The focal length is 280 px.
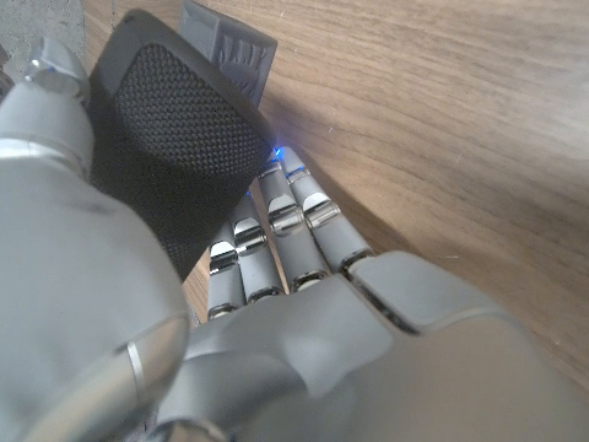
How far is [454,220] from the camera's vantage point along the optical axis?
0.152 metres

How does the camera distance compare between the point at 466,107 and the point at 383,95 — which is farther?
the point at 383,95

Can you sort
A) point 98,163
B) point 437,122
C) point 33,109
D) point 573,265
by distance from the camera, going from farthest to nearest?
point 437,122 → point 573,265 → point 98,163 → point 33,109

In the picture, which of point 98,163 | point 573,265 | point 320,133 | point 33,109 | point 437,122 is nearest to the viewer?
point 33,109

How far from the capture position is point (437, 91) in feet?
0.498

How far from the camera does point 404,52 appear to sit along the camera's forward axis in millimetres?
160

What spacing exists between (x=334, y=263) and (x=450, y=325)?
4.1 cm

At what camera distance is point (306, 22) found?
19.8cm

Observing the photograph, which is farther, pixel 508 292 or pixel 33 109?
pixel 508 292

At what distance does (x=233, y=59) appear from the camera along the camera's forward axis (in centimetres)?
19.8

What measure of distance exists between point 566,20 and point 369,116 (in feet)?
0.261

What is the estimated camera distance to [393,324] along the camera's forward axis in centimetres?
6.6

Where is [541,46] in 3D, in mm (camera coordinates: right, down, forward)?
(98, -65, 127)

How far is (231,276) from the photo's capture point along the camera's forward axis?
0.350 ft

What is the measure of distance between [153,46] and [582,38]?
0.156 meters

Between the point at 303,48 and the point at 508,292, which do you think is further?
the point at 303,48

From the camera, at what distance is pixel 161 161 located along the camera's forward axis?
96 mm

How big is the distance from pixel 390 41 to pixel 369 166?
2.48 inches

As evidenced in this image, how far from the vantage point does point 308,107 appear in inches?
8.00

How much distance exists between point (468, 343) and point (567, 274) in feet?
0.334

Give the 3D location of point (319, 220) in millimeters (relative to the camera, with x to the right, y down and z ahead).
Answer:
(9, 0, 112)

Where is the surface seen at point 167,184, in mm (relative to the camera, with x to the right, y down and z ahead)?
(-49, -13, 100)

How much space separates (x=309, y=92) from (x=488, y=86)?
103 millimetres
